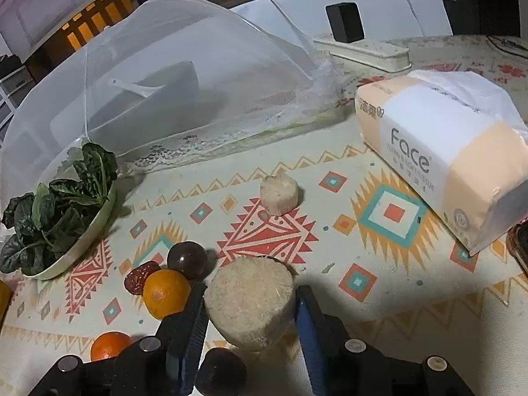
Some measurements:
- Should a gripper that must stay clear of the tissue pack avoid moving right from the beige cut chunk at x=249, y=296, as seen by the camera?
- Yes
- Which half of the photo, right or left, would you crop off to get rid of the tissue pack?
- Right
